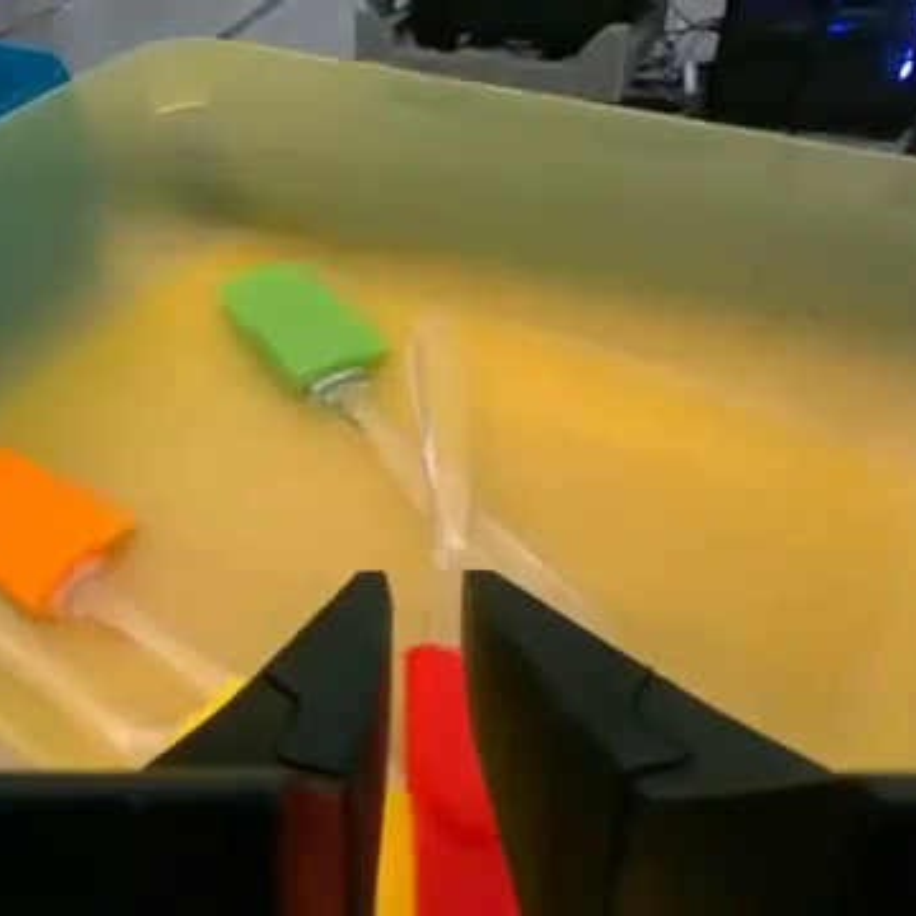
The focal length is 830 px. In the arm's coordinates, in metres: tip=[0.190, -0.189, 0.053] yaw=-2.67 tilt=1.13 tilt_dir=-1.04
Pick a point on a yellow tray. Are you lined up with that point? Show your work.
Yellow tray: at (721, 545)
Where the gripper would land if lowered straight down: (443, 779)
Offset right in the picture ≈ 0.067 m
Offset up in the picture ≈ 0.052 m
Picture right, in the arm's axes = (cos(yaw), sin(yaw)) = (cos(-2.67), sin(-2.67)) = (-0.891, -0.454)
Picture up, in the arm's axes = (-sin(yaw), cos(yaw)) = (0.454, -0.891)
Move = offset right × picture right + offset up × picture up = 0.067 × (-0.891, -0.454) + 0.052 × (0.454, -0.891) = (-0.036, -0.077) m
Target = tip + move = (0.190, -0.189) + (-0.036, -0.077) = (0.154, -0.266) m
Length of the move = √((-0.036)² + (-0.077)²) = 0.085 m
Lined up (within 0.02 m)? 0.085 ≥ 0.02, so no
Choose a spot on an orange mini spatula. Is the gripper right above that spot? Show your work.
Orange mini spatula: at (13, 520)
Where the gripper would land if lowered straight down: (443, 779)
Offset right in the picture ≈ -0.102 m
Offset up in the picture ≈ 0.071 m
Picture right, in the arm's axes = (cos(yaw), sin(yaw)) = (cos(-2.67), sin(-2.67)) = (-0.891, -0.454)
Picture up, in the arm's axes = (-sin(yaw), cos(yaw)) = (0.454, -0.891)
Move = offset right × picture right + offset up × picture up = -0.102 × (-0.891, -0.454) + 0.071 × (0.454, -0.891) = (0.123, -0.017) m
Target = tip + move = (0.190, -0.189) + (0.123, -0.017) = (0.313, -0.206) m
Length of the move = √(0.123² + (-0.017)²) = 0.124 m
Lined up (within 0.02 m)? 0.124 ≥ 0.02, so no
